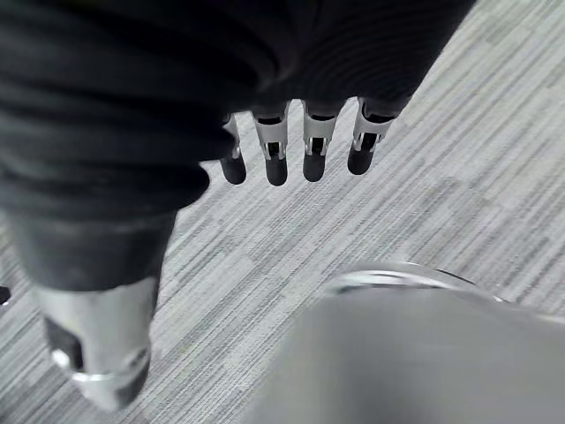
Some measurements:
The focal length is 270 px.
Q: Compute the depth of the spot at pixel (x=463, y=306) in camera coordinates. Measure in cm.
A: about 20.2 centimeters
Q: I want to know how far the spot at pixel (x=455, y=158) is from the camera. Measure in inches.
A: about 19.7 inches
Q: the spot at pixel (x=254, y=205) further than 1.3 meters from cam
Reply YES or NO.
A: NO
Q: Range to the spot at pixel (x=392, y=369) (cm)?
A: about 18.0 centimeters
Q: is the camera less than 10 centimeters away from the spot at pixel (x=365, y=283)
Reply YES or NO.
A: NO
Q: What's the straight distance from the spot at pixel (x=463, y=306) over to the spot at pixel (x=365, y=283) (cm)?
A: about 7.5 centimeters
